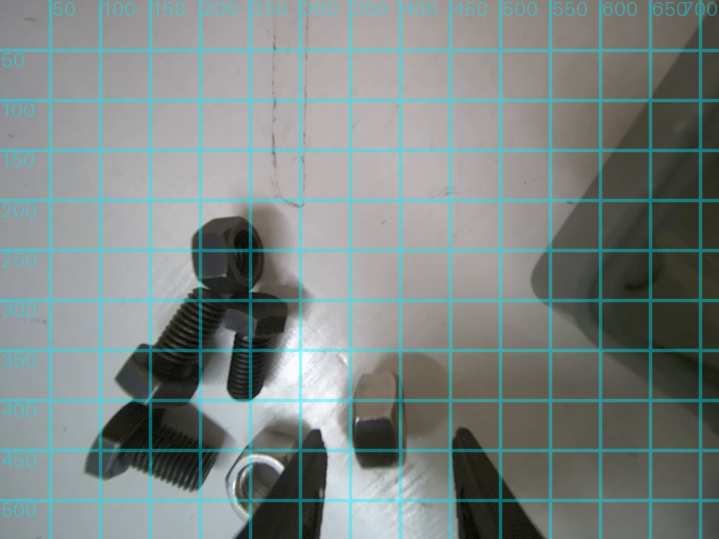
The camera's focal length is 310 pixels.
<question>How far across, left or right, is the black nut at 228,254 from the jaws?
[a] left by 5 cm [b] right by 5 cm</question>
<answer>a</answer>
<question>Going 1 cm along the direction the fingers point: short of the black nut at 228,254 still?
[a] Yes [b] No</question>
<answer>a</answer>
